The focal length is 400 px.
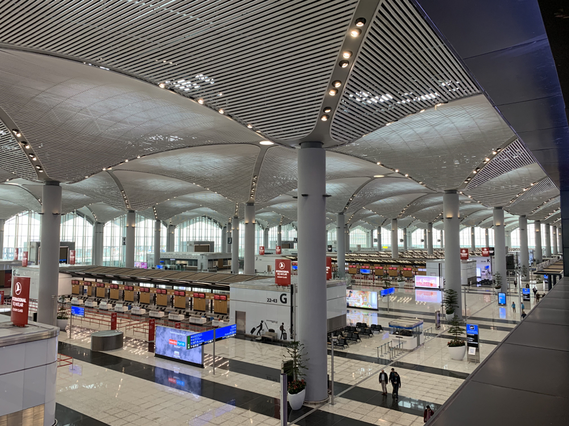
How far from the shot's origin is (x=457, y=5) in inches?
92.0

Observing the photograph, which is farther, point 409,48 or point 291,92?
point 291,92

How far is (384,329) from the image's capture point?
72.0 feet

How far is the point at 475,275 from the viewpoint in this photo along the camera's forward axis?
1770 inches

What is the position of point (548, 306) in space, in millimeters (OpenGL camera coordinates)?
(4664, -1655, -7148)

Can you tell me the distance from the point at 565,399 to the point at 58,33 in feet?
34.4

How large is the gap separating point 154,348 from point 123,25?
14349 mm

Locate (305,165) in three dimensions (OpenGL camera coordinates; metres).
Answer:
(0.66, 1.53, -12.86)

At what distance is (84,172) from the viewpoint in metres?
22.5

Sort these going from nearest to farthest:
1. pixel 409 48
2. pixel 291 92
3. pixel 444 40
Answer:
pixel 444 40 → pixel 409 48 → pixel 291 92

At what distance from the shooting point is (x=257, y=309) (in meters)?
20.7

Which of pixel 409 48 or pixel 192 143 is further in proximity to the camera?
pixel 192 143

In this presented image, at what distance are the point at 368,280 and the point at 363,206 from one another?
30.4 ft

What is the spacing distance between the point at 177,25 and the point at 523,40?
7131mm

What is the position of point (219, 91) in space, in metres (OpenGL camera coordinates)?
(-1.70, 3.19, -10.62)

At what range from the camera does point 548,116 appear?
14.5 ft

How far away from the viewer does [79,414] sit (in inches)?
431

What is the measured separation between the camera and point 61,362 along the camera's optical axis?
16.0 meters

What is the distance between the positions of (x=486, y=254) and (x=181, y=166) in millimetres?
34727

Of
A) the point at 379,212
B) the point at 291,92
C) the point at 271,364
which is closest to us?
the point at 291,92

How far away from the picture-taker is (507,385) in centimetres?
276

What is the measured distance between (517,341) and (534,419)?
7.71 feet

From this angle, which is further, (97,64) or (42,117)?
(42,117)
